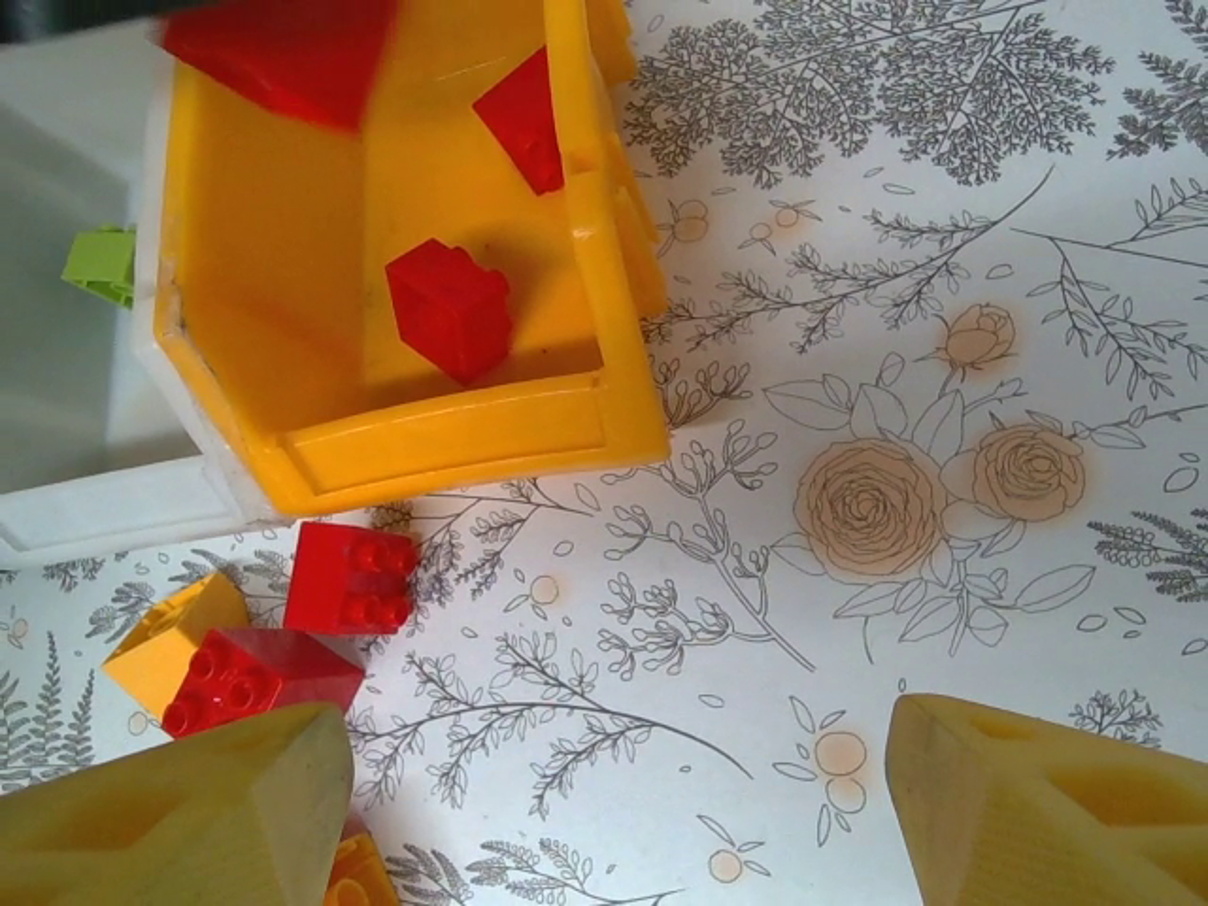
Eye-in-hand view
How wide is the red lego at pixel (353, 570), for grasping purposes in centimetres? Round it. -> roughly 3 cm
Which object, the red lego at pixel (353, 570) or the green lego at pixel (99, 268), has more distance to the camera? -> the green lego
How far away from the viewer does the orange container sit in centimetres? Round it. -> roughly 23 cm
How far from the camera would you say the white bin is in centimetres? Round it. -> roughly 28 cm
